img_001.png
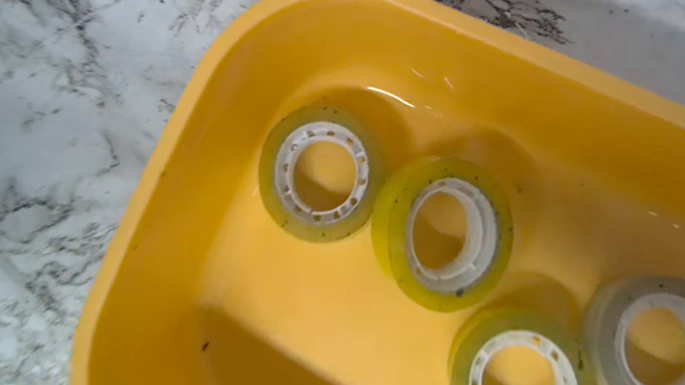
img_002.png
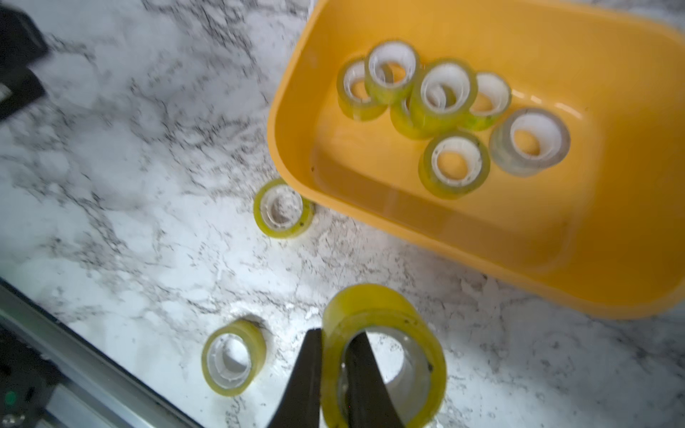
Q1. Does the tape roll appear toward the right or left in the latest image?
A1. Left.

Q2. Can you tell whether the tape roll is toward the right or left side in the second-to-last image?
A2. Right.

